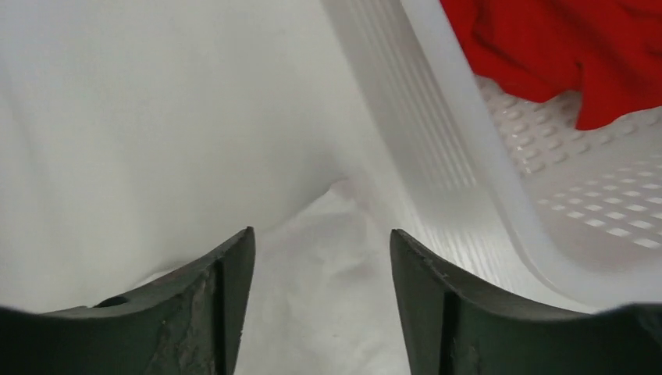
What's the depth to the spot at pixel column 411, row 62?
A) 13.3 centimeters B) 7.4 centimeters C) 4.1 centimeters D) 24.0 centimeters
D
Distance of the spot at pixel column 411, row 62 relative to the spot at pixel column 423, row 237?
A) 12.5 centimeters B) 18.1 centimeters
A
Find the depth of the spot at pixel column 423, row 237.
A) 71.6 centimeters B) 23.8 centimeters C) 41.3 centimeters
B
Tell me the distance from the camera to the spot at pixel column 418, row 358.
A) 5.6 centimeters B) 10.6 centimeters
B
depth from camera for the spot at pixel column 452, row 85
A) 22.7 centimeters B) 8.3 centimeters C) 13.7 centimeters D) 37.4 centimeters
C
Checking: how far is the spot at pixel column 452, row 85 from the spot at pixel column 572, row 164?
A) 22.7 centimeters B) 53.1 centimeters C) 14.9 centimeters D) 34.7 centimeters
C
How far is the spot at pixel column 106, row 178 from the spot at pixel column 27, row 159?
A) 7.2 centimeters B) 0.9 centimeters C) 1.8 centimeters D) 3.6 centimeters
A
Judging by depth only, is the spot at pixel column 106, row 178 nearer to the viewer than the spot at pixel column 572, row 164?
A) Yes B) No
B
